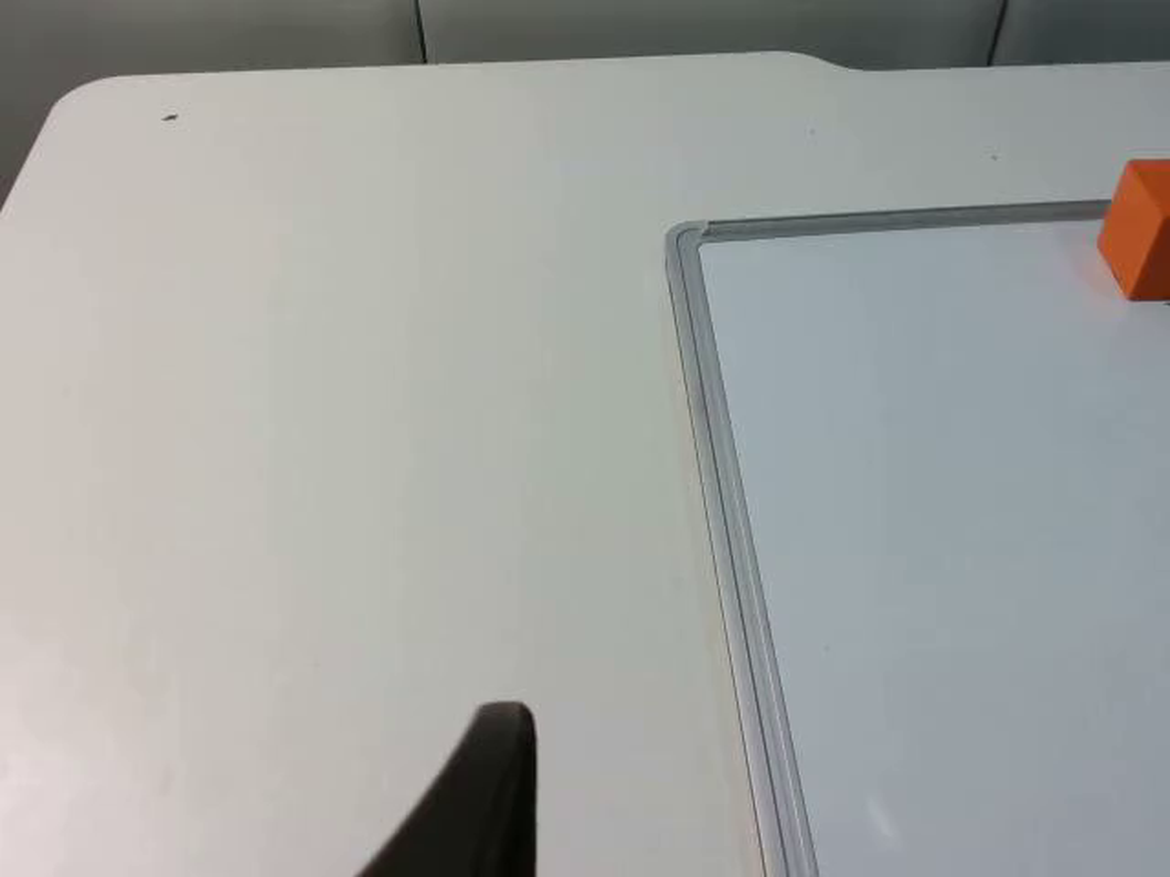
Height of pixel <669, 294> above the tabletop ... 0 inches
